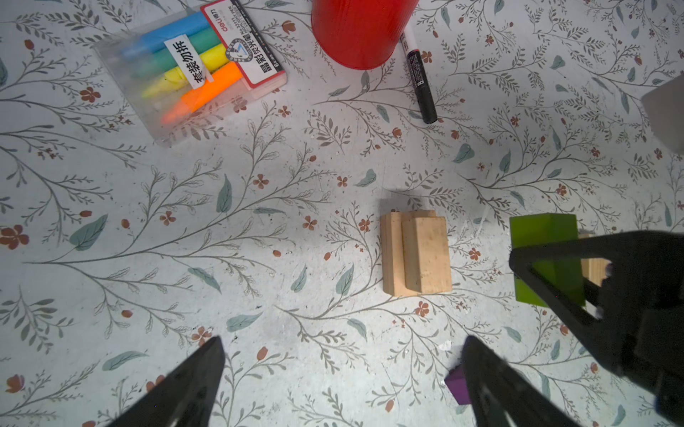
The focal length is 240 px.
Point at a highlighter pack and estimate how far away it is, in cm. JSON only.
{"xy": [193, 66], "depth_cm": 22.5}
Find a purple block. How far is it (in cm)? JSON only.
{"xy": [454, 380], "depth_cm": 24.5}
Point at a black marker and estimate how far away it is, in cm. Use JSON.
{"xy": [416, 70], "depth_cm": 28.5}
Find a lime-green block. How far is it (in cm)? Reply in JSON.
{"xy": [540, 228], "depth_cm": 17.0}
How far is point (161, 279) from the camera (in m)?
0.212
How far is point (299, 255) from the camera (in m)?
0.239
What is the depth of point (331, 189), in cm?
25.6
